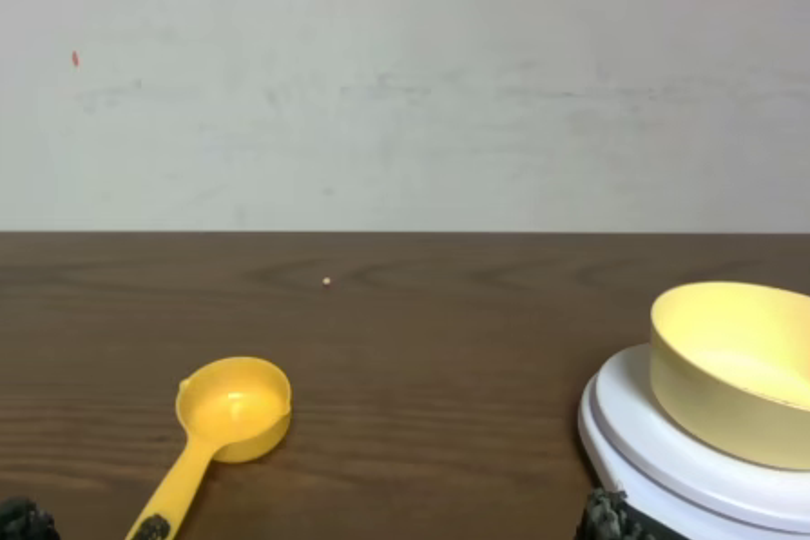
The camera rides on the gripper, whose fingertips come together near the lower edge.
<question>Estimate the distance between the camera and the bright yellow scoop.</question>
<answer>31.5 cm</answer>
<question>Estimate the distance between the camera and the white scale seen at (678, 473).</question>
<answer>27.8 cm</answer>
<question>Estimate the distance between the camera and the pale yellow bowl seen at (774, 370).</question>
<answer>32.9 cm</answer>
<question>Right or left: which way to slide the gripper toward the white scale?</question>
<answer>right</answer>
